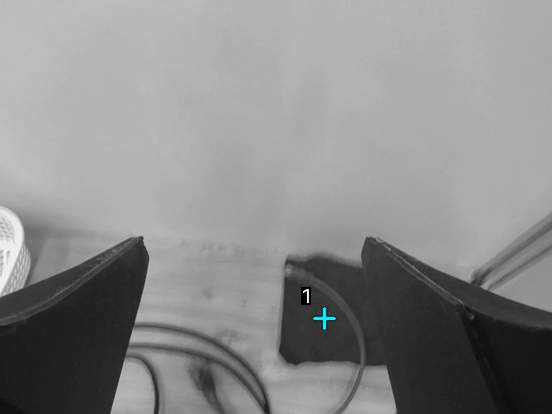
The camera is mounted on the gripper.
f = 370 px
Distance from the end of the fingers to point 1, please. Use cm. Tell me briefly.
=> approx 43.7 cm
